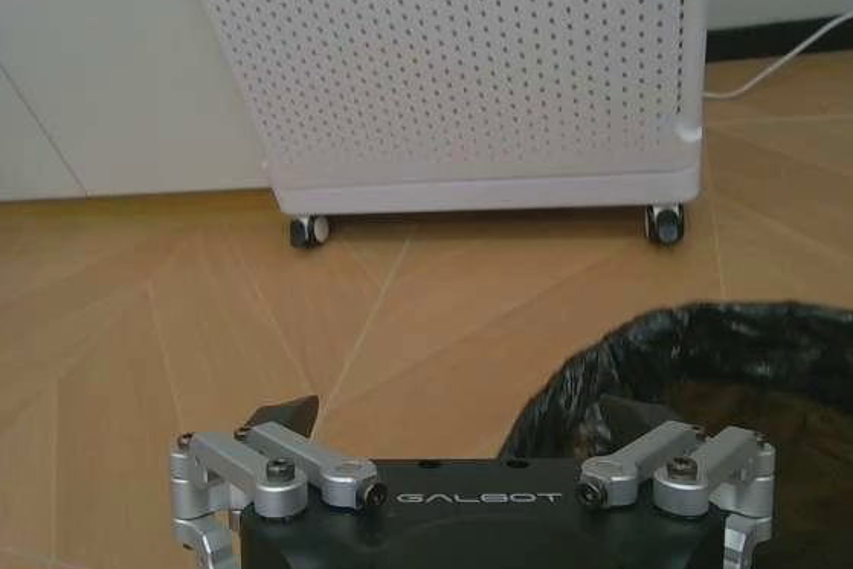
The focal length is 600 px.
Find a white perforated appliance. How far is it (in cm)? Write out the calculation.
Position in the image: (435, 51)
Opposite edges: (234, 70), (702, 70)
Size in the image = 702 − 234 = 468 px
True size ≈ 52.5 cm
Distance = focal length × true size ÷ size in the image = 600 × 52.5 ÷ 468 = 67.3 cm
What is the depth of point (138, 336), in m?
0.796
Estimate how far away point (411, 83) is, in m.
0.674
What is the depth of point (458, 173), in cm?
73.3
